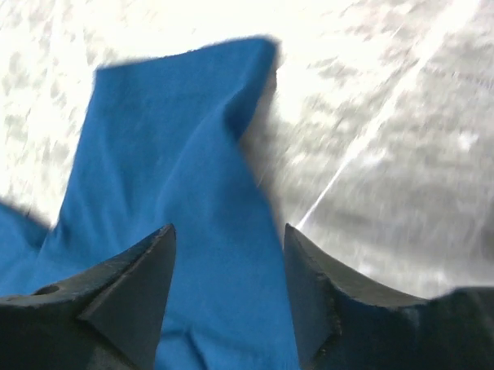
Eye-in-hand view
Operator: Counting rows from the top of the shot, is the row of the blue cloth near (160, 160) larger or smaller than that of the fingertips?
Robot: smaller
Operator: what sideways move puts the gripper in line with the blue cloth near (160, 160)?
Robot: 45 millimeters left
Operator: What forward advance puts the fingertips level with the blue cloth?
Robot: 62 millimeters
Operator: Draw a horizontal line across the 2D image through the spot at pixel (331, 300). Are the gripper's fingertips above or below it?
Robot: above
